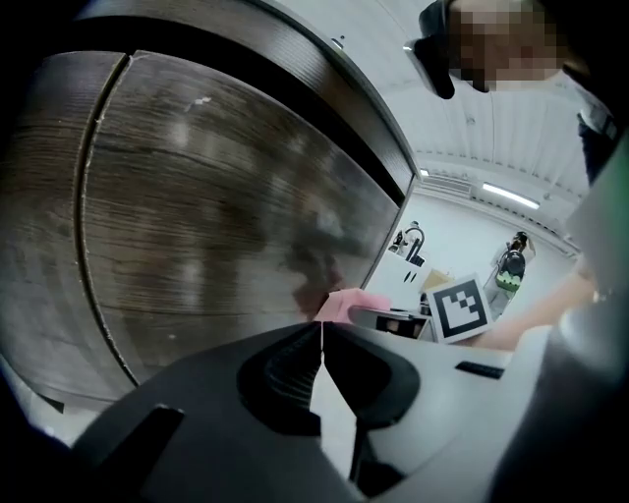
Checking: how far is the spot at pixel (x=296, y=149) from the spot at pixel (x=365, y=252) in metres?
Answer: 0.181 m.
How much more distant than the spot at pixel (x=208, y=181) is the spot at pixel (x=236, y=242) in metres?
Answer: 0.030 m.
Please tell me the depth of the spot at pixel (x=298, y=122) as seen from the camera. [metres]
Answer: 0.099 m.
I'd like the distance from the camera to the spot at pixel (x=332, y=266). [metres]
Answer: 0.200 m.
Guess how far the spot at pixel (x=401, y=279) is from the lens. [metres]
Answer: 1.059 m.
Which is the more faraway one, the spot at pixel (x=365, y=252) or the spot at pixel (x=296, y=149)?
Answer: The spot at pixel (x=365, y=252).
